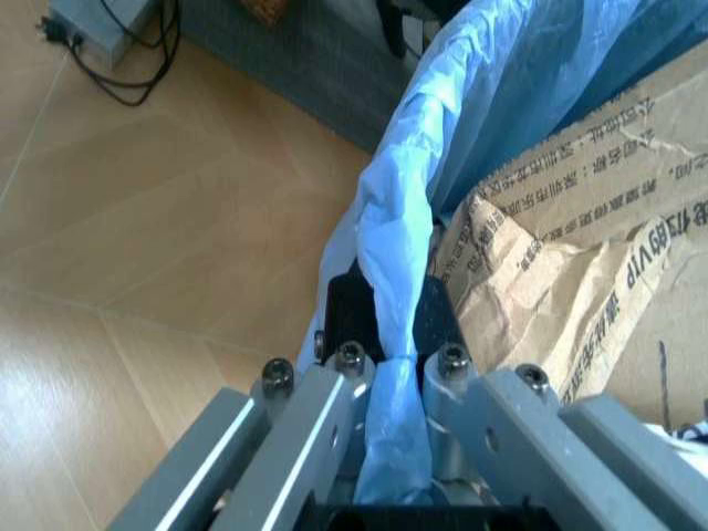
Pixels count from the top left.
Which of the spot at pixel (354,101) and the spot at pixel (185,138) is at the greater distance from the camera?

The spot at pixel (354,101)

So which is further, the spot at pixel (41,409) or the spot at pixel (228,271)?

The spot at pixel (228,271)

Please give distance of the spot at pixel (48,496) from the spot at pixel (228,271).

44.1 centimetres

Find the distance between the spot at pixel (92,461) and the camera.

64.4 centimetres

